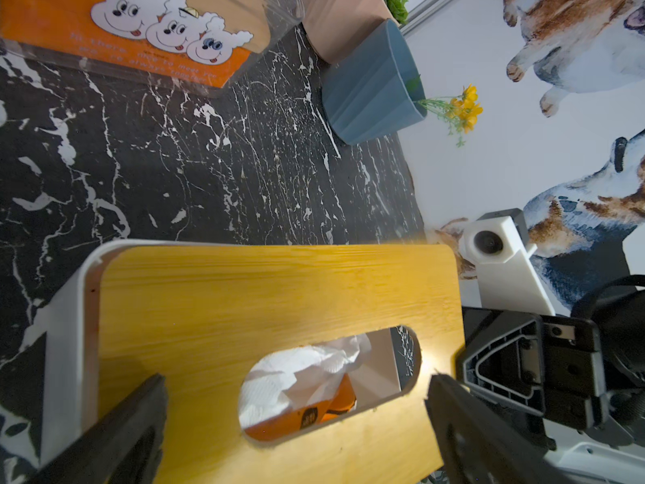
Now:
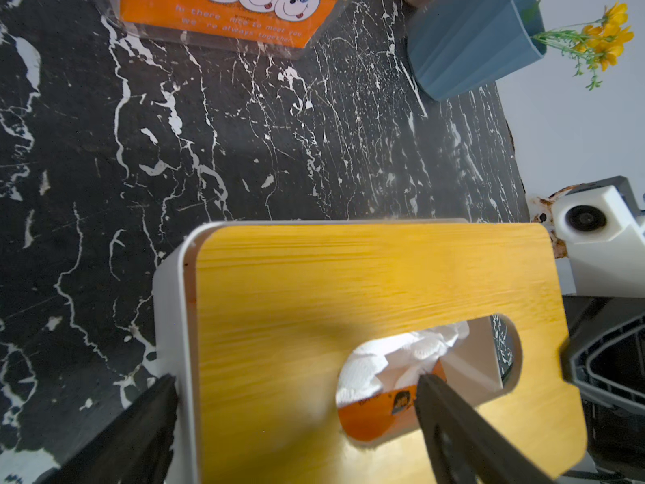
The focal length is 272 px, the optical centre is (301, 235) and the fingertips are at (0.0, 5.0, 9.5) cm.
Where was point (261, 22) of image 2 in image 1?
[173, 61]
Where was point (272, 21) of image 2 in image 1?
[185, 61]
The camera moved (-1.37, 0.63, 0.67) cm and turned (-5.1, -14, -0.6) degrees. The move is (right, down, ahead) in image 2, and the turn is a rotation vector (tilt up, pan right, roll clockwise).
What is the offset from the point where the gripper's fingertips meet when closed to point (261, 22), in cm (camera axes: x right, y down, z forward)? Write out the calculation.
Same point in image 1: (173, 61)
Lens distortion: small, but non-square pixels can throw off triangulation
Depth ~ 19.7 cm
Right of the camera ~ -2.9 cm
Down from the camera ~ -14.4 cm
Offset = (right, down, depth) - fingertips = (-2.9, -14.4, 19.7) - (0.0, 5.0, 9.5) = (-2.9, -19.4, 10.2) cm
Would the fingertips close on that exact spot? no
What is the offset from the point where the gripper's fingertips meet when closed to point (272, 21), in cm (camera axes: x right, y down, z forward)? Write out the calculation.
Same point in image 1: (185, 61)
Lens distortion: small, but non-square pixels can throw off triangulation
Depth ~ 19.8 cm
Right of the camera ~ -2.1 cm
Down from the camera ~ -14.6 cm
Offset = (right, down, depth) - fingertips = (-2.1, -14.6, 19.8) - (0.0, 5.0, 9.5) = (-2.1, -19.6, 10.3) cm
Would the fingertips close on that exact spot? no
